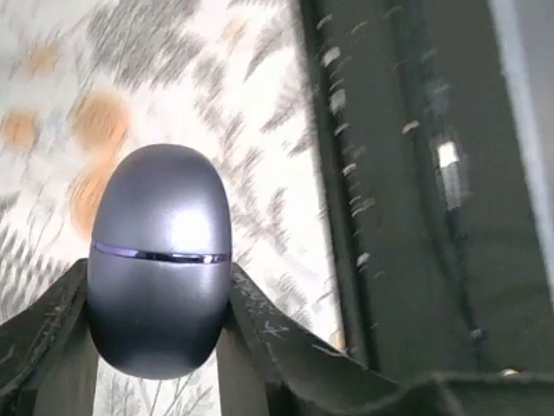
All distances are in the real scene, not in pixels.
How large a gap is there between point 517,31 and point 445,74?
0.066 meters

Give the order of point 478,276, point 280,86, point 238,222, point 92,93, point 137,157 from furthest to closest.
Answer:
point 478,276, point 280,86, point 238,222, point 92,93, point 137,157

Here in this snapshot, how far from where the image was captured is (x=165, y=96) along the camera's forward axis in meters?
0.304

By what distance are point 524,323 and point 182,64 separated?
0.794ft

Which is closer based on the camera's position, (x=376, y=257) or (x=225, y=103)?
(x=225, y=103)

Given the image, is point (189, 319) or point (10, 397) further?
point (189, 319)

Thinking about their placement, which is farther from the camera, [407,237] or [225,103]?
[407,237]

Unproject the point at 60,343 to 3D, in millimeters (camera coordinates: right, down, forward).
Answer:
(-33, 20, 86)

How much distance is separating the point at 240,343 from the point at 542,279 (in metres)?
0.325

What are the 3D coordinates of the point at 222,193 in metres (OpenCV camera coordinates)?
(-0.011, -0.003, 0.116)

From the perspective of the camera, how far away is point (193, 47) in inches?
12.35

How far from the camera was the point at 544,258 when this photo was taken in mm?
382

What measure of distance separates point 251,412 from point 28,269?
215 millimetres

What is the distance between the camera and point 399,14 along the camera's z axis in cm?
36.7

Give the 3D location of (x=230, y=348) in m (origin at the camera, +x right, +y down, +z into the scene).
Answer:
(-0.008, 0.024, 0.105)

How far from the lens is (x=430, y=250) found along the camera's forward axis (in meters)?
0.353

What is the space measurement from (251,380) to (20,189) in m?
0.221

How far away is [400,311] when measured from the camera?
1.118ft

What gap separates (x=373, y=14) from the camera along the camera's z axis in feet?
1.185

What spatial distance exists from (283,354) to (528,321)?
1.042 feet

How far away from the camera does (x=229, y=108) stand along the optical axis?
0.318 m

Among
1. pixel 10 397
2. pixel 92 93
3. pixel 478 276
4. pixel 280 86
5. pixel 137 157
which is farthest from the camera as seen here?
pixel 478 276

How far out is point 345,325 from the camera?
1.076 ft
